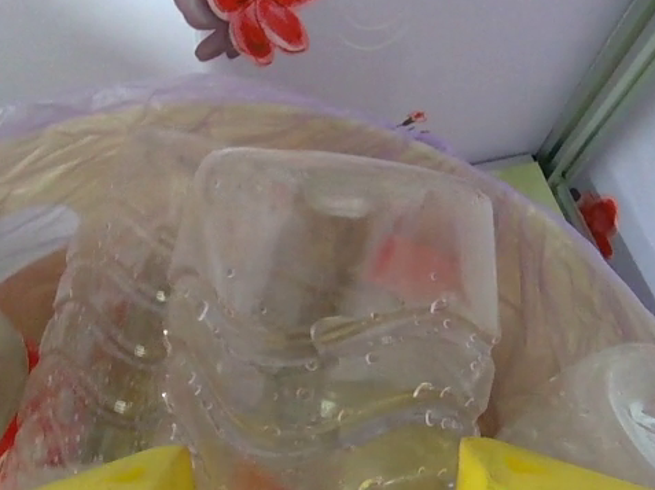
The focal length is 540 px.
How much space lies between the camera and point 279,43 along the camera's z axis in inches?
13.49

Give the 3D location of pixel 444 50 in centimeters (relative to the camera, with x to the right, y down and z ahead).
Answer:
(8.3, -13.8, 38.5)

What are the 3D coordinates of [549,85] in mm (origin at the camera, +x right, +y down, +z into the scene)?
(186, -133, 453)

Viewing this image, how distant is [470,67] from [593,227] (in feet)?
0.747

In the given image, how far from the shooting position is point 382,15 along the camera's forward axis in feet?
1.132

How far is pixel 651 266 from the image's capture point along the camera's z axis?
470 millimetres

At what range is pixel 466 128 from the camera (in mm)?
476

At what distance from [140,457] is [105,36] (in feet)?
0.945

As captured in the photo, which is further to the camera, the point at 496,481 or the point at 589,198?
the point at 589,198

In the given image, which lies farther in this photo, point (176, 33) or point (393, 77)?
point (393, 77)

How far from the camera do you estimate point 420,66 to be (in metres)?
0.395

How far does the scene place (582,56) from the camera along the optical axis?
0.429 metres

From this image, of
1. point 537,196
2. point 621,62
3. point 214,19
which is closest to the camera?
point 214,19

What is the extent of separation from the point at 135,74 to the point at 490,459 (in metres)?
0.325

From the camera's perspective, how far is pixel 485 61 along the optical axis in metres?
0.406

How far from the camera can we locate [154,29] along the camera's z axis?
0.311m

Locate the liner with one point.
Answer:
(10, 136)

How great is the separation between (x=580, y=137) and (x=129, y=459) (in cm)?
49.7
